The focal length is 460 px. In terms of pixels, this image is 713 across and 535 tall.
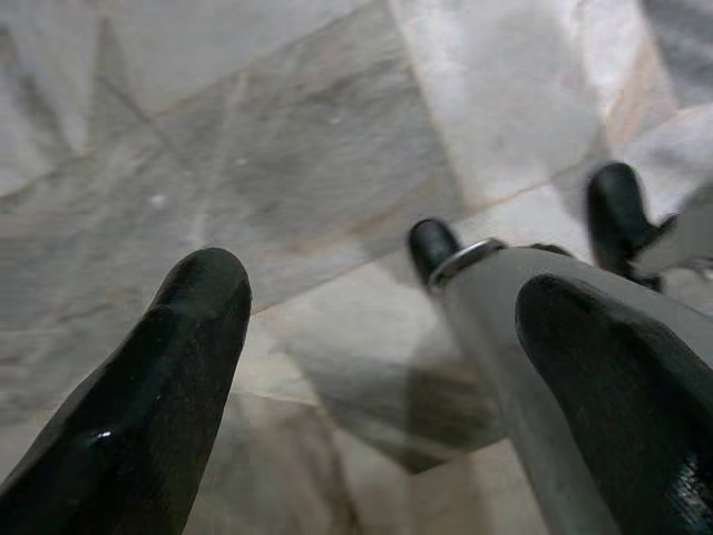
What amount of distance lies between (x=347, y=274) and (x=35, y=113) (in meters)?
0.503

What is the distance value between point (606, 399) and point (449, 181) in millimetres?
562

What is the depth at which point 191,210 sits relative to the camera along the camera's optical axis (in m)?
0.642

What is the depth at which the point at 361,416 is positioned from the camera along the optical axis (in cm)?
66.4

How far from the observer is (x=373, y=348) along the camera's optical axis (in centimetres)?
64.9

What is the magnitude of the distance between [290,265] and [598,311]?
57.5 centimetres

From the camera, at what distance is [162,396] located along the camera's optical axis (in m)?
0.060

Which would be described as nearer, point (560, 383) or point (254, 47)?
point (560, 383)

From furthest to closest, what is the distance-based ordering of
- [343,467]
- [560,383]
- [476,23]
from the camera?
[343,467], [476,23], [560,383]

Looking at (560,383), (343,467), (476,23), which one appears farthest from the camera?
(343,467)

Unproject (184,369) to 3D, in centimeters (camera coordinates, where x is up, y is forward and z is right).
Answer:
(-1.5, 6.6, -2.5)

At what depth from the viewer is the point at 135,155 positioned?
0.639 m

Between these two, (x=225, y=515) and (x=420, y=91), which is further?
(x=225, y=515)

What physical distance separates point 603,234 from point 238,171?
48.8 cm

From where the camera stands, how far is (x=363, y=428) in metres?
0.668

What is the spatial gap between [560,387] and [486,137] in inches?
22.22

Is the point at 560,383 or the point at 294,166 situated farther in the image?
the point at 294,166

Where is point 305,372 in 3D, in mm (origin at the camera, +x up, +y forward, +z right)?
(-150, 659, -77)

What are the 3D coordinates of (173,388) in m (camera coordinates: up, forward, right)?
(-0.016, 0.062, -0.026)

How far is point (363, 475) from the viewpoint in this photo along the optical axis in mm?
686

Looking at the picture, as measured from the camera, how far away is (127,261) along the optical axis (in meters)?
0.660

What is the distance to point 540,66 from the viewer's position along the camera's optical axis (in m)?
0.587

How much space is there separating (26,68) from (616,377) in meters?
0.819
